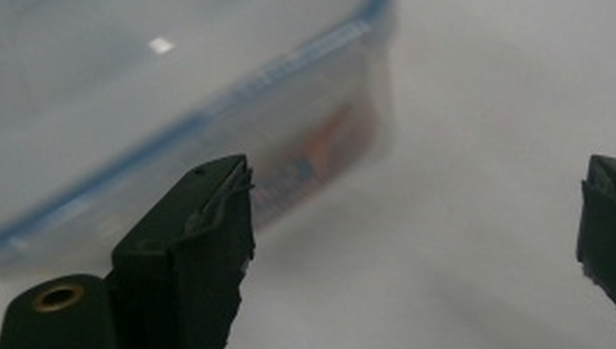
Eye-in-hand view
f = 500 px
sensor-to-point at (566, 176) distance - 15.7 centimeters.
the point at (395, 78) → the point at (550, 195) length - 7.3 centimeters.
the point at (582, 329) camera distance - 13.7 centimeters.
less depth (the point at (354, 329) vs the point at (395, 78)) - The point at (354, 329).
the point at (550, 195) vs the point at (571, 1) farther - The point at (571, 1).
